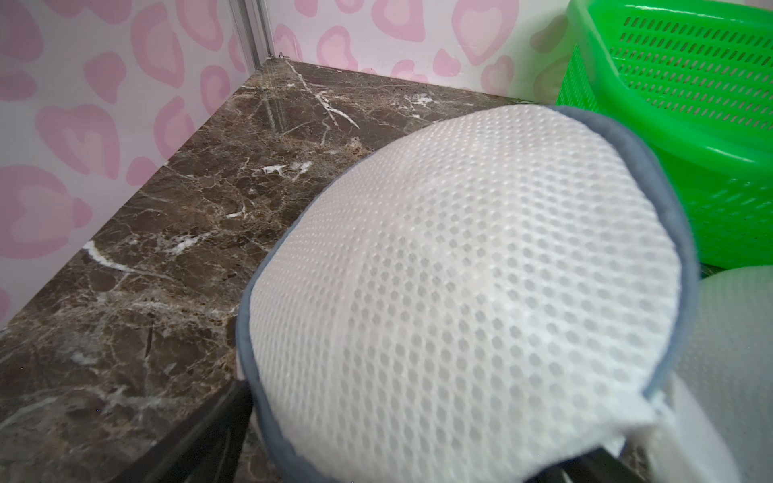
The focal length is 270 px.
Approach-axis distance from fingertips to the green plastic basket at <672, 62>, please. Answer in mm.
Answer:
Around 249 mm forward.
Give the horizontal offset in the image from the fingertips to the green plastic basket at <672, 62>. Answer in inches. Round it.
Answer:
11 in to the right.
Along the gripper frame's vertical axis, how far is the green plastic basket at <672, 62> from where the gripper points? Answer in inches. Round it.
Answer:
It's 5 in up in the gripper's frame.
